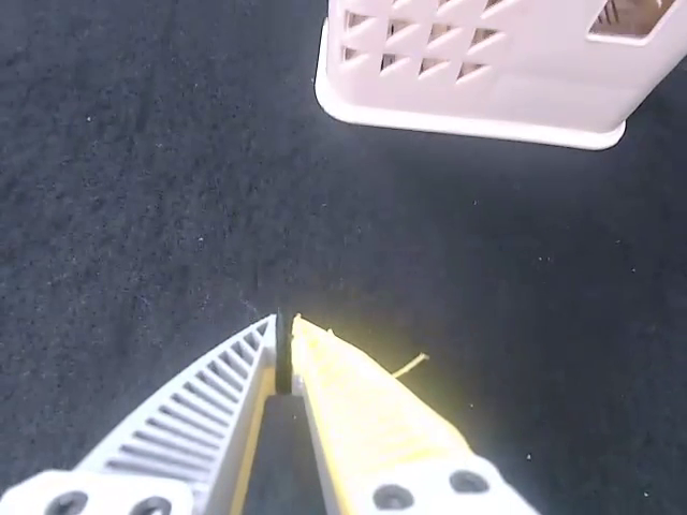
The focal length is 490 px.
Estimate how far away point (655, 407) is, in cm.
17.9
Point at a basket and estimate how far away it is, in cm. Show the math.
Location: (483, 75)
Opposite edges: (316, 75), (666, 75)
Span in the image = 666 - 316 = 350 px
True span: about 14.7 cm
Distance = focal length * true span / span in the image = 490 * 14.7 / 350 = 20.6 cm
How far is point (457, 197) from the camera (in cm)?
21.2
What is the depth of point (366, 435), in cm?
8.7
